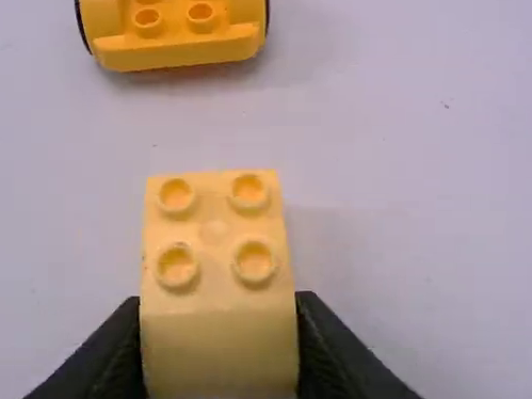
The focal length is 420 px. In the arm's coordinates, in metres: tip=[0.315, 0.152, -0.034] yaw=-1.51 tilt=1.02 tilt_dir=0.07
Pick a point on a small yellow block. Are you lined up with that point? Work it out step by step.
Small yellow block: pixel (220, 348)
Going straight down, the gripper lands at: (222, 318)
Offset right in the picture ≈ 0.000 m
Offset up in the picture ≈ -0.008 m
Picture right, in the arm's axes = (cos(yaw), sin(yaw)) = (cos(-1.51), sin(-1.51)) = (0.061, -0.998)
Picture up, in the arm's axes = (-sin(yaw), cos(yaw)) = (0.998, 0.061)
Move = offset right * picture right + offset up * picture up = 0.000 * (0.061, -0.998) + (-0.008) * (0.998, 0.061) = (-0.008, 0.000) m
Target = tip + move = (0.315, 0.152) + (-0.008, 0.000) = (0.307, 0.152) m
Distance to move = sqrt((-0.008)^2 + 0.000^2) = 0.008 m
Lined up (within 0.02 m)? 0.008 < 0.02, so yes
